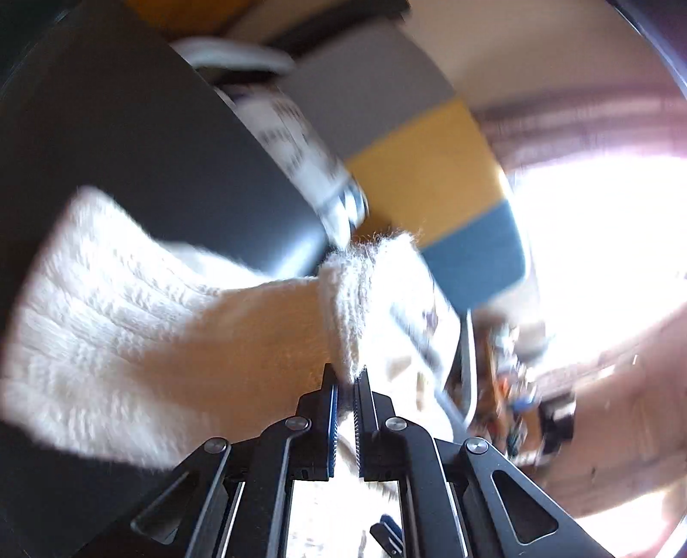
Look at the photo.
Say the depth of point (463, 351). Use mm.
935 mm, roughly.

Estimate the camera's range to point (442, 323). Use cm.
It's 84.7 cm away.

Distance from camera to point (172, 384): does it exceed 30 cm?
No

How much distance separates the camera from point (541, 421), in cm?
About 184.6 cm.

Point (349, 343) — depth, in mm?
About 112 mm from the camera.

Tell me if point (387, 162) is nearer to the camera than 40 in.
Yes

